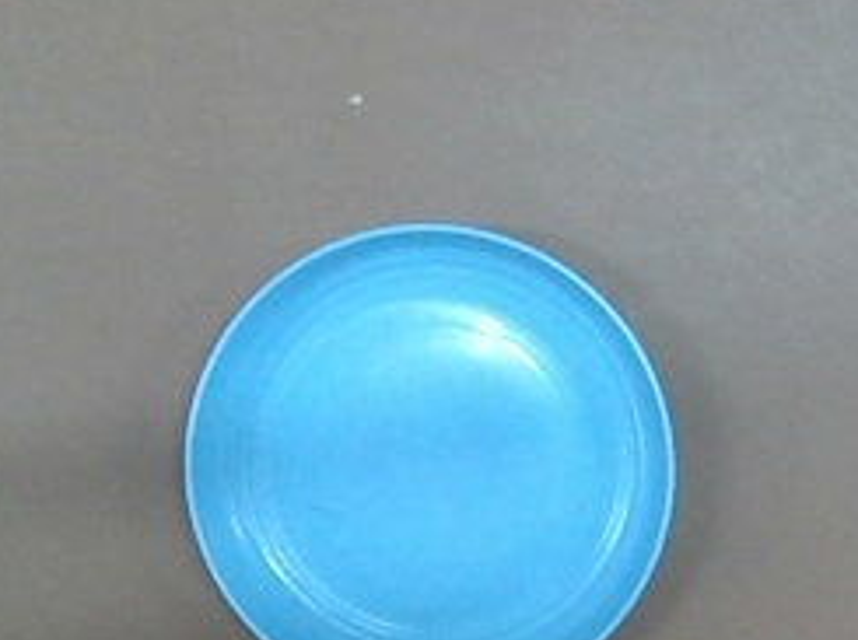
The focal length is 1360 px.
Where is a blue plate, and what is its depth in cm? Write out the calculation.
Position in the image: (432, 459)
Endpoints: (187, 468), (674, 468)
Span in pixels = 674 - 187 = 487 px
True span ≈ 19.8 cm
Distance from the camera = focal length × true span / span in pixels = 1360 × 19.8 / 487 = 55.3 cm
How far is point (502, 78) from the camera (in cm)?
54.9
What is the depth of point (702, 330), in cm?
56.1
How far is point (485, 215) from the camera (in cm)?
55.6
